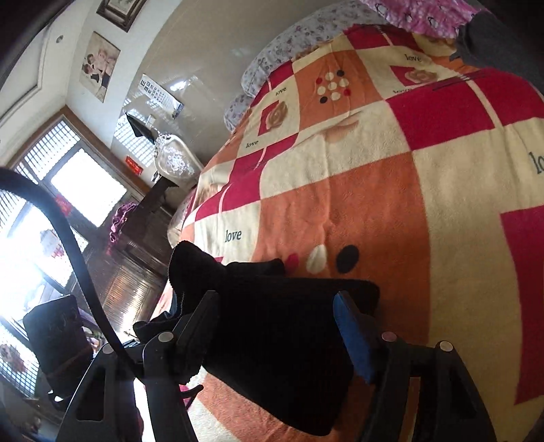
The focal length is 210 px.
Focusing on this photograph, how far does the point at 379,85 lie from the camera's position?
406mm

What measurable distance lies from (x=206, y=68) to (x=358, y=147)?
1419 mm

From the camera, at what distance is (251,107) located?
2.675 ft

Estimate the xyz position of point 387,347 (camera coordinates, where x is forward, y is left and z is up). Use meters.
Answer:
(0.067, -0.045, -0.042)

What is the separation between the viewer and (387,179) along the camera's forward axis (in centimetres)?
21.0

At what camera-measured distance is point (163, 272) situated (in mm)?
2238

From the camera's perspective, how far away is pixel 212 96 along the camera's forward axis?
1187mm

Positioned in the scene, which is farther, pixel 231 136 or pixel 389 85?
pixel 231 136

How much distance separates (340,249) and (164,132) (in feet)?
6.42

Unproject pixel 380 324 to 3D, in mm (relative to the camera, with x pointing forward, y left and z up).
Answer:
(144, -86, -67)

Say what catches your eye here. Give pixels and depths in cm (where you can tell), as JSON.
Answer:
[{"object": "big windows", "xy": [68, 190]}, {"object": "pants", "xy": [272, 322]}, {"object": "white chair", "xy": [173, 163], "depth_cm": 154.0}]

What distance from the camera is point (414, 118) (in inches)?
7.10

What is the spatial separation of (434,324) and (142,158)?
261.5 cm

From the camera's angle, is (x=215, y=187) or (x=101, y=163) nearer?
(x=215, y=187)

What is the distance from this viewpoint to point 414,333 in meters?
0.12

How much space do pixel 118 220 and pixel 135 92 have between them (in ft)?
3.96

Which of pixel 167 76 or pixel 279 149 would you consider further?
pixel 167 76

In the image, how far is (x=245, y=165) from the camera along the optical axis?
0.64 metres
